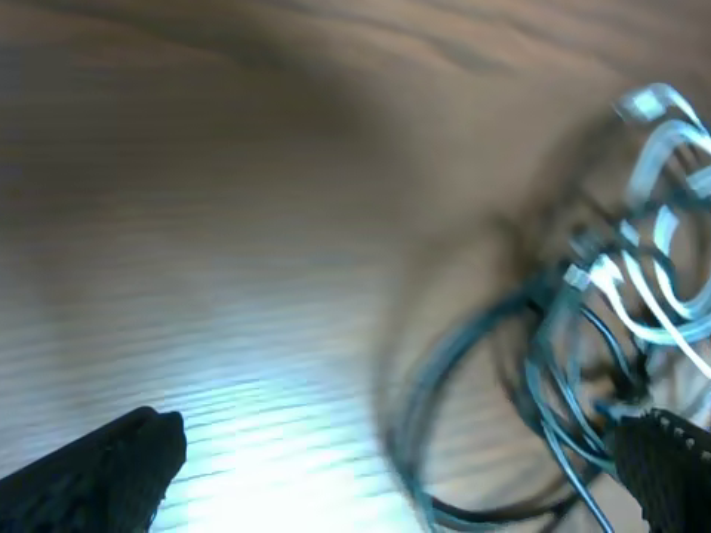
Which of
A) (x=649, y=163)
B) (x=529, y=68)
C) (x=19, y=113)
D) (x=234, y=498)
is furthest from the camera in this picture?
(x=649, y=163)

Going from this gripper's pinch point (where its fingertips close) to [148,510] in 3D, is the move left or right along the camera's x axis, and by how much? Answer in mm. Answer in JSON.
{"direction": "left", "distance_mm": 50}

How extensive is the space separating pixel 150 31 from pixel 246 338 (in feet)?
0.348

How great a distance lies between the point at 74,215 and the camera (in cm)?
15.8

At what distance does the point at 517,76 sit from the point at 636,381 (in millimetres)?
166

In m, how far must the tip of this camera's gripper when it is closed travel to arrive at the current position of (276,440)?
0.098

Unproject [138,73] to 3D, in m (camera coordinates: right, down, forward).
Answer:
(-0.069, -0.062, 0.162)

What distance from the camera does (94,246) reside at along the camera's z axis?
0.524 feet

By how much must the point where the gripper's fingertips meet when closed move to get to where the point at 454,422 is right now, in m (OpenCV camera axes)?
(0.034, 0.034, 0.110)

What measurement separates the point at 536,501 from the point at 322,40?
224 millimetres

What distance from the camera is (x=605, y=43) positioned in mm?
225

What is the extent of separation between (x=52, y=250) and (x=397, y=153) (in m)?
0.122

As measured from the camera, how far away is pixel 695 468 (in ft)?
0.244

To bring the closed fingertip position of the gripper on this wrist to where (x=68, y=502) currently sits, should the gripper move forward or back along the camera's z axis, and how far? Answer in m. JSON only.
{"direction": "back", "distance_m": 0.020}

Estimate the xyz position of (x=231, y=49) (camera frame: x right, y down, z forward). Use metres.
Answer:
(-0.042, -0.075, 0.170)

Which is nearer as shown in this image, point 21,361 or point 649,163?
point 21,361

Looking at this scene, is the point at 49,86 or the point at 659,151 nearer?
the point at 49,86

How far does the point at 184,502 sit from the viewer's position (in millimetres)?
171

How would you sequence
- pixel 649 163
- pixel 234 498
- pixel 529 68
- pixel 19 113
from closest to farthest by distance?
pixel 19 113 < pixel 234 498 < pixel 529 68 < pixel 649 163

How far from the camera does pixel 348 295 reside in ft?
0.614

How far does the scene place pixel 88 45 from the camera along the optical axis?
0.515 feet

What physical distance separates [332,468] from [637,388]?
0.166 metres

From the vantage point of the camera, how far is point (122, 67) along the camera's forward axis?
0.160 metres

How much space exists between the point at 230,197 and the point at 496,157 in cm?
11.3

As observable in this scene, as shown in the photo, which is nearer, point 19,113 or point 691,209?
point 19,113

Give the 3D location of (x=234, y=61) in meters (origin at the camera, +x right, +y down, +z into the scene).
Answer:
(-0.041, -0.071, 0.171)

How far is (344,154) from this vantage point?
184 mm
